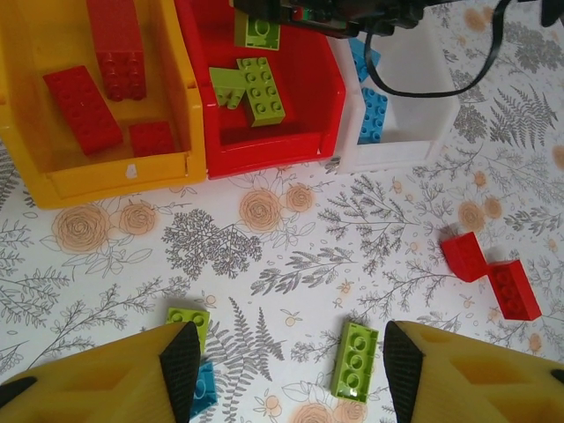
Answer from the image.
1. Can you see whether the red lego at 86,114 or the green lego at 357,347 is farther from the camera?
The green lego.
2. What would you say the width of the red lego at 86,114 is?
Around 33 millimetres.
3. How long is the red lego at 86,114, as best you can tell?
Around 68 millimetres.
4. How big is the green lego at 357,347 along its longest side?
Around 63 millimetres.
